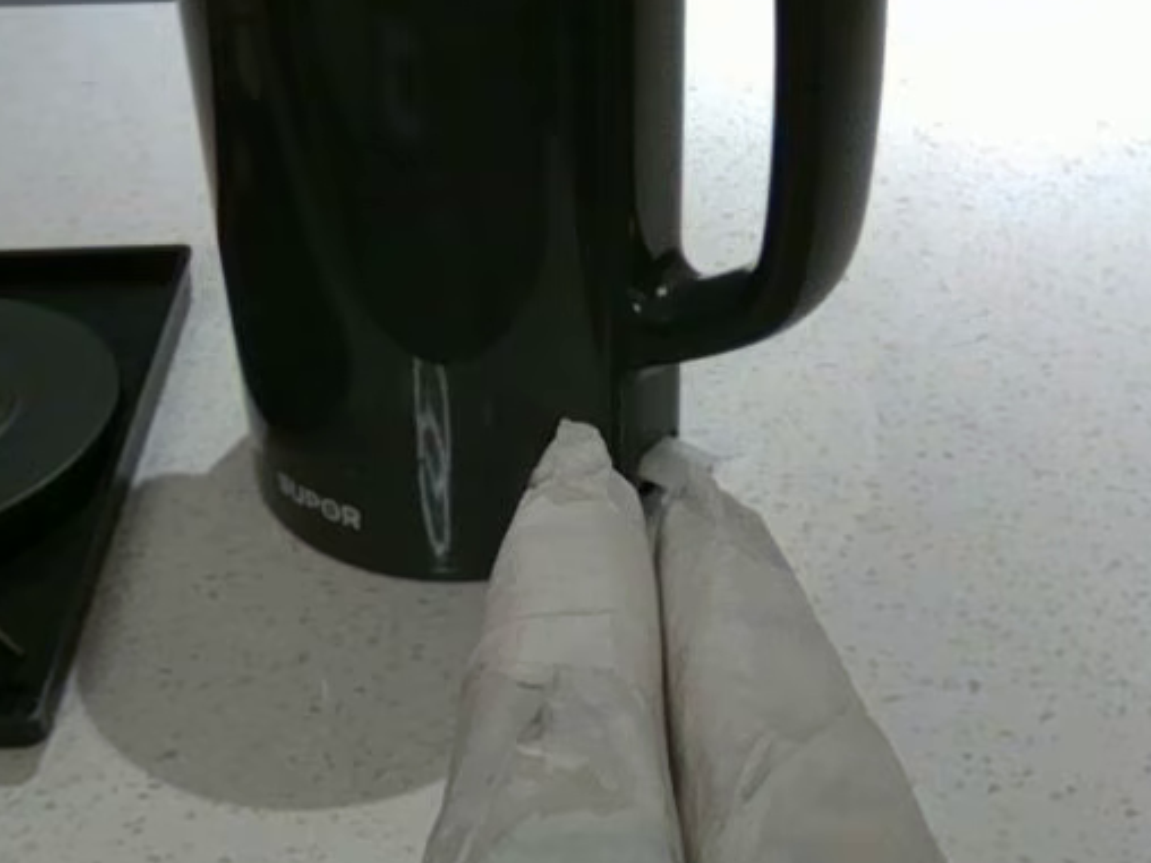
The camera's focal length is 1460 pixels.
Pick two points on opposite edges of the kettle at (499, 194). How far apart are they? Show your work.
Physical size ~ 16.3 cm
Edges: (214, 194), (864, 194)
Size in the image = 864 - 214 = 650 px
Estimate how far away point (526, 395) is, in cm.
38.9
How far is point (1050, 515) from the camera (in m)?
0.444
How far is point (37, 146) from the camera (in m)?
0.641
